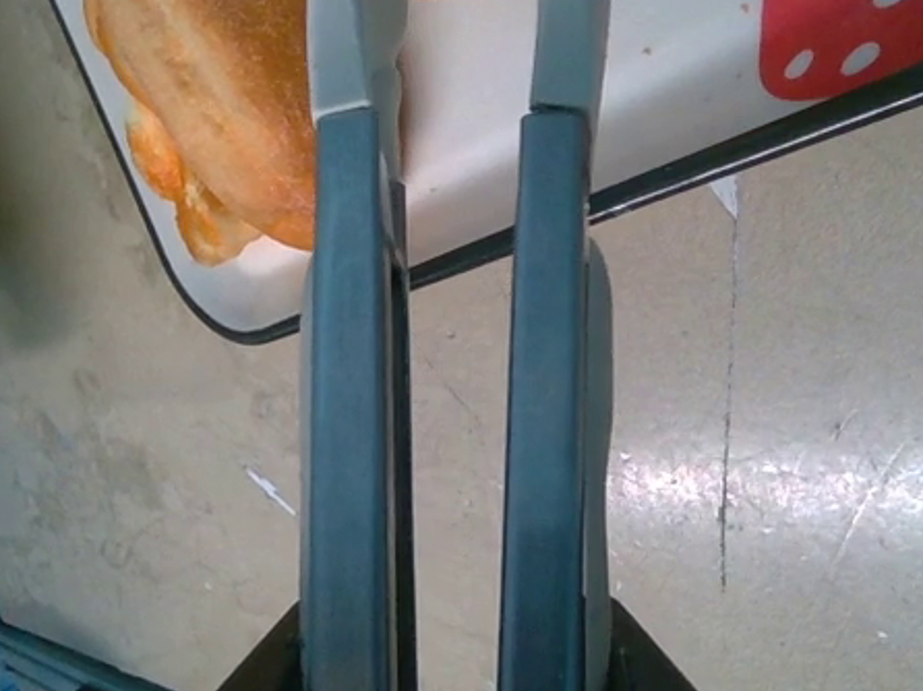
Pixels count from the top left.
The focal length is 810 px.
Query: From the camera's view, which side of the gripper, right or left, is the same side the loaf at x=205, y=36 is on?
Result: left
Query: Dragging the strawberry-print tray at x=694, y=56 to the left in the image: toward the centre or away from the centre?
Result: toward the centre
